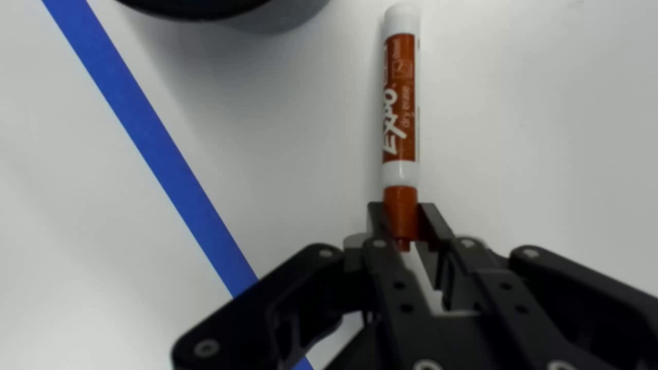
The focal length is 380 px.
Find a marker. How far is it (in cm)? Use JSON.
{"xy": [401, 168], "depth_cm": 17.1}
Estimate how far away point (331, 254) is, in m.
0.120
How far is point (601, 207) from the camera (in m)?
0.215
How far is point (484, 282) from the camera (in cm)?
9.9
